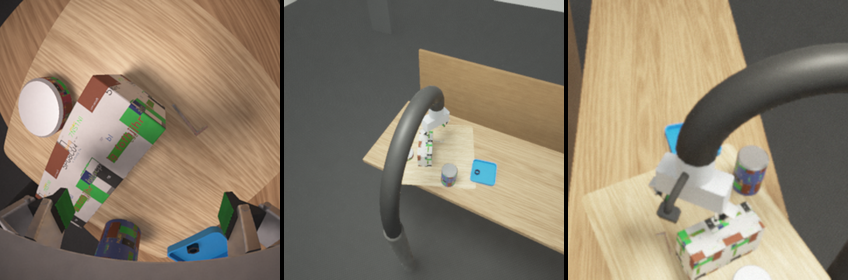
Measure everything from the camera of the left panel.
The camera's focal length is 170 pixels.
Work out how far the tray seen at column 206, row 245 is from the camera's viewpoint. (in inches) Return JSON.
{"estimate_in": 12.3}
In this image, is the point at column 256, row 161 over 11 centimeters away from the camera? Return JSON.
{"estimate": true}
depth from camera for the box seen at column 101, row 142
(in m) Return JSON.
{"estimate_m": 0.145}
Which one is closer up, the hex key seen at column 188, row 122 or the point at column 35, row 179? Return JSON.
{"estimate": "hex key seen at column 188, row 122"}
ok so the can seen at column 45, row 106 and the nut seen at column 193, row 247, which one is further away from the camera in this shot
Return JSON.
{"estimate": "nut"}
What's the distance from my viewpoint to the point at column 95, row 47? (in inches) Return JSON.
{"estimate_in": 8.1}
